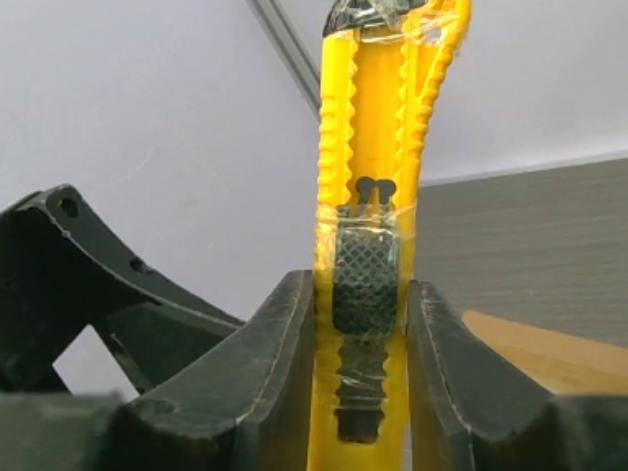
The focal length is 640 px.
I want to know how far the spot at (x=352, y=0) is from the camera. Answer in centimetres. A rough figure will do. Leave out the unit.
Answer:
14
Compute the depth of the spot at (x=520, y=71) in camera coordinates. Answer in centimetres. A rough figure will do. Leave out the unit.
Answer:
80
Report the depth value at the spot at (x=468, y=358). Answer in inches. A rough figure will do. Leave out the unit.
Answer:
4
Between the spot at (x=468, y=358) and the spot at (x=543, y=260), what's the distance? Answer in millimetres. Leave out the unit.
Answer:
671
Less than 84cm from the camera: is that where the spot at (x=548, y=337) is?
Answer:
yes
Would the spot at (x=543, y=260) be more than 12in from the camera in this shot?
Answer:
yes
